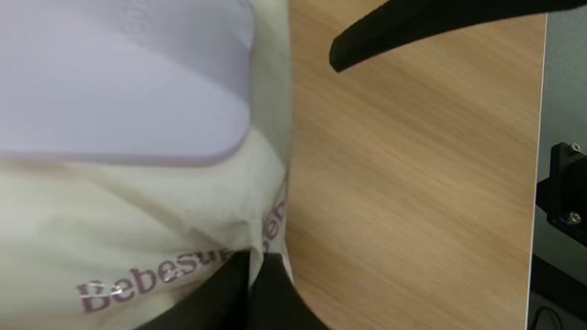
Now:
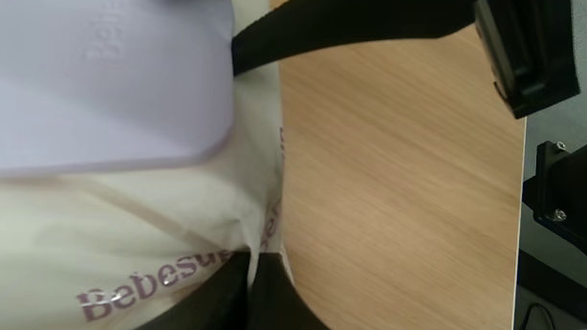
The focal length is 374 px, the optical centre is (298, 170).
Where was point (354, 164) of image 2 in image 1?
[366, 163]
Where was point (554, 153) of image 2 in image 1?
[569, 155]
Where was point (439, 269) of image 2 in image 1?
[451, 270]
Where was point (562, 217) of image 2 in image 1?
[577, 220]
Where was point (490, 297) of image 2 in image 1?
[503, 299]
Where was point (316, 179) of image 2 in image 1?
[329, 178]
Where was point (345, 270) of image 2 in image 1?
[357, 269]
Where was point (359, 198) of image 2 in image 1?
[372, 198]
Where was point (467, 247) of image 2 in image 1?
[480, 249]
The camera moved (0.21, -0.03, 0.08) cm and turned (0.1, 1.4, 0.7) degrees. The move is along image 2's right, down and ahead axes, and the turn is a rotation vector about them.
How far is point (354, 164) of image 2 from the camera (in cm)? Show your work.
Match in image 1: (366, 163)
Lens distortion: small
Corrected for the turn = (366, 163) rotated by (-0.1, -1.4, -0.7) degrees = (357, 163)
Disparity in x = 357 - 354 = 3 px, too small to triangulate
Depth ≈ 22.2 cm
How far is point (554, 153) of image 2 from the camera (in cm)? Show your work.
Match in image 1: (569, 155)
Lens distortion: small
Corrected for the turn = (569, 155) rotated by (-0.1, -1.4, -0.7) degrees = (555, 153)
Disparity in x = 555 - 554 = 1 px, too small to triangulate
Depth ≈ 27.9 cm
